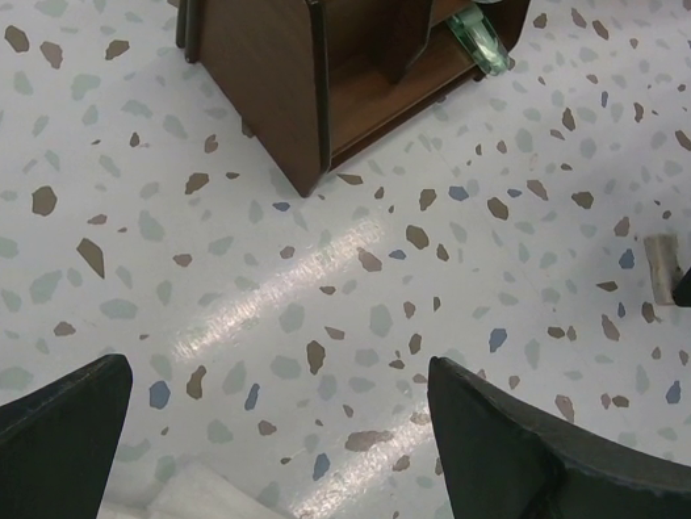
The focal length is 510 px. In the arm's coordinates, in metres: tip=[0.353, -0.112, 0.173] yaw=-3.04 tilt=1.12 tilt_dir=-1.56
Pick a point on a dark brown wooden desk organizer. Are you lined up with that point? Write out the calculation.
Dark brown wooden desk organizer: pixel (325, 67)
Where the gripper would land, going straight down: (236, 395)
Gap right in the image ~ 0.029 m
Gap up in the image ~ 0.148 m
Image right, in the arm's axes = (cos(yaw), sin(yaw)) = (cos(-3.04), sin(-3.04)) = (-0.995, -0.101)
Image up, in the arm's axes = (-sin(yaw), cos(yaw)) = (0.101, -0.995)
Move = gap right * image right + gap up * image up = 0.029 * (-0.995, -0.101) + 0.148 * (0.101, -0.995) = (-0.014, -0.150) m
New position = tip + move = (0.353, -0.112) + (-0.014, -0.150) = (0.339, -0.262) m
Distance to move = sqrt((-0.014)**2 + (-0.150)**2) = 0.151 m
Lined up (within 0.02 m)? 0.151 >= 0.02, so no
